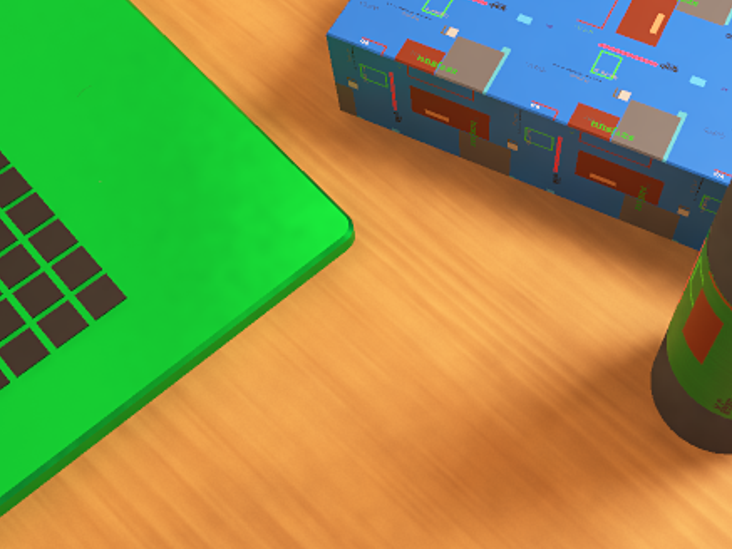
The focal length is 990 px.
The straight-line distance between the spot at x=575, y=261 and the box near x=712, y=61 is 0.11 m.
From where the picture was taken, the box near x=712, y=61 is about 0.42 m away.
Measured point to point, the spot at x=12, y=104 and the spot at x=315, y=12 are 0.15 m apart.
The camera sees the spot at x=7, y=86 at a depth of 0.50 m.
